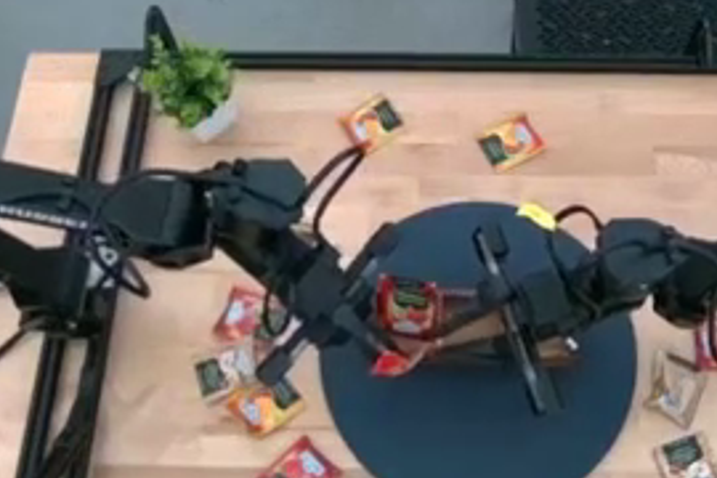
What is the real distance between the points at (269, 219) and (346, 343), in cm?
14.5
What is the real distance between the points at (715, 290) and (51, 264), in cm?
67.5
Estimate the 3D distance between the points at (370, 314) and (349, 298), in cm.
2.4
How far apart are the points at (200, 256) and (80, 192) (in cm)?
11.3
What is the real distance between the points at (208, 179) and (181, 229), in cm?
5.1
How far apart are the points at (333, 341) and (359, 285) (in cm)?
5.5
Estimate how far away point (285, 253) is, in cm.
75.1
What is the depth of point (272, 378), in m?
0.73
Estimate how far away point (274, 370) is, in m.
0.73
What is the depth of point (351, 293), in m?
0.77
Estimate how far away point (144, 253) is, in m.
0.75
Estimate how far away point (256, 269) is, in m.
0.76
